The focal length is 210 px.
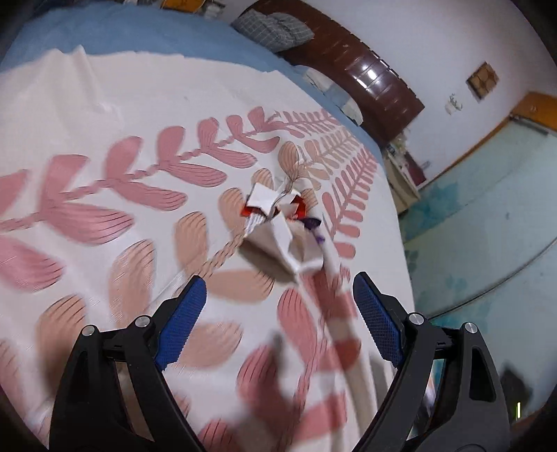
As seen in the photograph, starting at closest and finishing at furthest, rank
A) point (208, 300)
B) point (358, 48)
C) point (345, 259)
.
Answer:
1. point (208, 300)
2. point (345, 259)
3. point (358, 48)

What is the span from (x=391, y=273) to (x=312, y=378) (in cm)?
30.0

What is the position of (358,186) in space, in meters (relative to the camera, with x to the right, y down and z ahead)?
(0.228, -0.107, 0.581)

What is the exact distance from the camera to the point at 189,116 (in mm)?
272

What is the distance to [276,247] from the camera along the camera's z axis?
0.193m

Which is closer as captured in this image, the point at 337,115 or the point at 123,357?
the point at 123,357

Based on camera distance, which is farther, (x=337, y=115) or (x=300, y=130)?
(x=337, y=115)

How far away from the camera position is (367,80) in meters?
1.411

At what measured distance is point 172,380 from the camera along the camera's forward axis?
0.095 metres

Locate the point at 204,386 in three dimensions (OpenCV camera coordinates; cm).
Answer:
(-4.8, 10.6, 10.3)

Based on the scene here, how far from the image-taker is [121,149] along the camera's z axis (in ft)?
0.551

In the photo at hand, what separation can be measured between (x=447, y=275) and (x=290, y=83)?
1.328 metres

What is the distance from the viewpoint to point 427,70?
3.973 feet

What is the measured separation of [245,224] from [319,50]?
6.198ft

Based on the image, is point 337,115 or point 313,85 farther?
point 313,85

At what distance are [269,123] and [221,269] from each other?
1.029ft

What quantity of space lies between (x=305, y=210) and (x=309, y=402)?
8.39 inches

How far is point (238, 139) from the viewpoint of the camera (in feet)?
1.039

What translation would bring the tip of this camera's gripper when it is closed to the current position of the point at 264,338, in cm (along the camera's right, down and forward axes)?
(-1.2, 5.6, 2.1)

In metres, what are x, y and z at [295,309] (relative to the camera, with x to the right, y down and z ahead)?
(0.015, 0.080, 0.188)

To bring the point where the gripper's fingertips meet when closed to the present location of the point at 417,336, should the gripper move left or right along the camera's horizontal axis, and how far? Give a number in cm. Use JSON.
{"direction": "right", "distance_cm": 5.0}

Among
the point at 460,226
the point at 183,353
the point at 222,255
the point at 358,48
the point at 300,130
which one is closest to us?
the point at 183,353

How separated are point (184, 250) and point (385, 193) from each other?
29.03 inches

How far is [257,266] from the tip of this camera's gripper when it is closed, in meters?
0.071

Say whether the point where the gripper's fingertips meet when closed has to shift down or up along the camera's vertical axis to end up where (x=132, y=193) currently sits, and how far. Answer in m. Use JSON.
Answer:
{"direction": "up", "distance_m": 0.061}

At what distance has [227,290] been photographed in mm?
165

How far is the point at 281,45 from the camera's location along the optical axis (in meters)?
1.218
